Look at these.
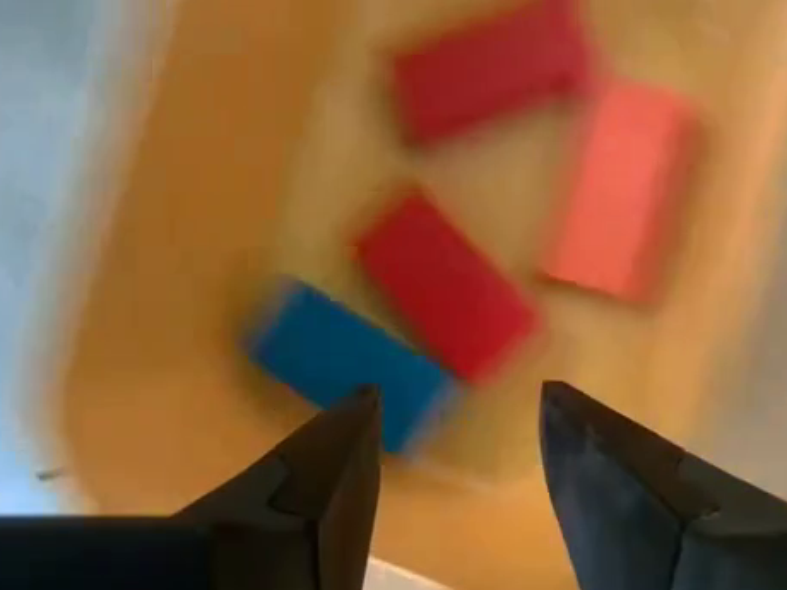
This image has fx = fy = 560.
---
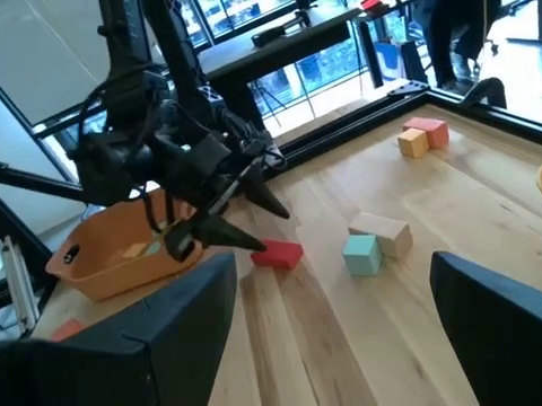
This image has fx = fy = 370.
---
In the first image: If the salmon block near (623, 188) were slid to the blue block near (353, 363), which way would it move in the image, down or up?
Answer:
down
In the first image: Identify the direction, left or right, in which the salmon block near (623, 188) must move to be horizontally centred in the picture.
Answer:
left
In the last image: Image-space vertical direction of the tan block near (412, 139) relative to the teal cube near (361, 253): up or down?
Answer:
up
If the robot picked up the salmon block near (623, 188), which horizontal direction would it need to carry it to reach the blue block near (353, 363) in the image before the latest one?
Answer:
left
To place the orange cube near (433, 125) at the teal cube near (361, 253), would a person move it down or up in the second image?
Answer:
down
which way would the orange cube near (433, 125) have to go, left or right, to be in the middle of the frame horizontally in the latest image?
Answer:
left
